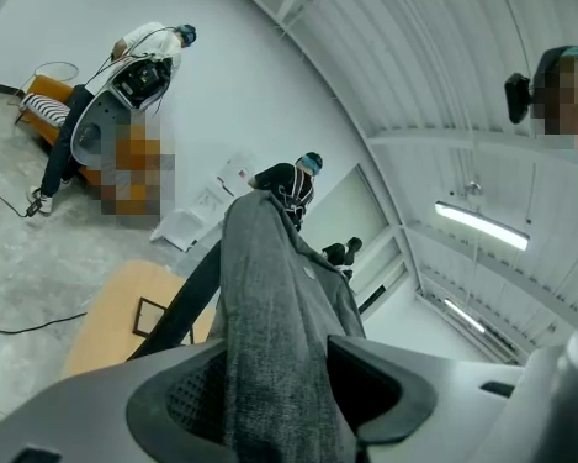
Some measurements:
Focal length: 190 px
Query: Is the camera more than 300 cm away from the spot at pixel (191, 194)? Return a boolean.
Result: False
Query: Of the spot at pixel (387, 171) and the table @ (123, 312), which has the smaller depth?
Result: Closer: the table @ (123, 312)
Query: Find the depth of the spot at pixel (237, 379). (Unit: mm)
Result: The camera is 73 mm from the spot at pixel (237, 379).
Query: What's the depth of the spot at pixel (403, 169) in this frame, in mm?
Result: Close to 2229 mm.
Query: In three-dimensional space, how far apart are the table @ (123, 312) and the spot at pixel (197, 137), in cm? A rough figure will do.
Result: Just about 173 cm.
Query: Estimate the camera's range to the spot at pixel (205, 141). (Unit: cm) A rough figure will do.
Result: Looks like 165 cm.
